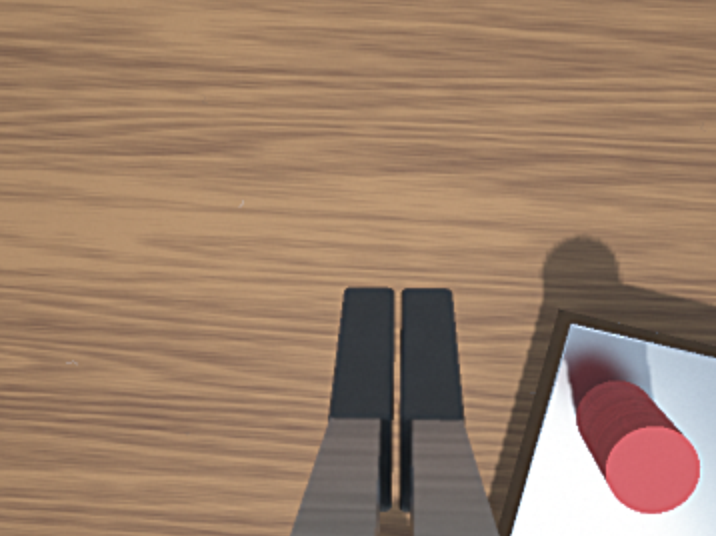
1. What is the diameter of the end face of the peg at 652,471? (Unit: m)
0.026
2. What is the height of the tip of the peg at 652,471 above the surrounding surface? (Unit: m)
0.038
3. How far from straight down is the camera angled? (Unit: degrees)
12
